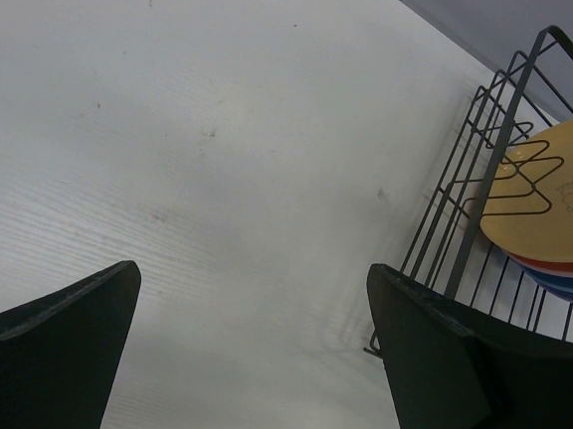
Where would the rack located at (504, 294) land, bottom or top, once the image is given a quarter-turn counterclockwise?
top
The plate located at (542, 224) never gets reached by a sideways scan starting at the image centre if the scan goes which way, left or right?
left
